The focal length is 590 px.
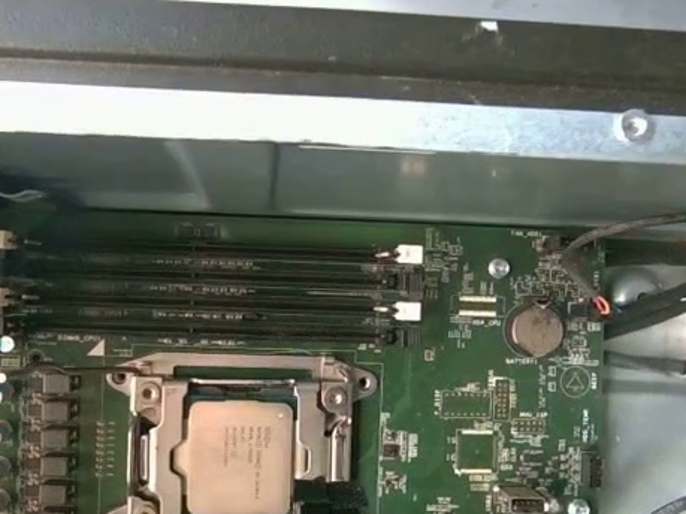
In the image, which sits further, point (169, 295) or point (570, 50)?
point (169, 295)

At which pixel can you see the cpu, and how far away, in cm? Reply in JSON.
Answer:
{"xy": [239, 457], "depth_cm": 21.7}

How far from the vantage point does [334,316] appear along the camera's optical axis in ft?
0.76

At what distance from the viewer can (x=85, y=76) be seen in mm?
79

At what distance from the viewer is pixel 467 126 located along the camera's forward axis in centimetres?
8.6

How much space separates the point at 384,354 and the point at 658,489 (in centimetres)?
13.7

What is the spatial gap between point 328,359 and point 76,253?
0.10 meters

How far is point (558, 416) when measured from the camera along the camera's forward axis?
243mm

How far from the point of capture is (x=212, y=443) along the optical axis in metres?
0.22

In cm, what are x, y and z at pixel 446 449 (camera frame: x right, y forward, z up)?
(4.1, 23.6, -7.7)

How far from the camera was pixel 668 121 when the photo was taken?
0.297 feet

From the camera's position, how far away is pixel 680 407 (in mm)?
266

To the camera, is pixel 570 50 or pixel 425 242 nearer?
pixel 570 50

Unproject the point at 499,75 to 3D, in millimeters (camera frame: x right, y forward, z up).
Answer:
(22, 87, 26)

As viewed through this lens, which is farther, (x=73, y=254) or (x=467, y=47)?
(x=73, y=254)

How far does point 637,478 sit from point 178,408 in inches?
7.78

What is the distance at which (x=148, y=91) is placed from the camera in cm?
8.0

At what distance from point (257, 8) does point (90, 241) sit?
0.17m
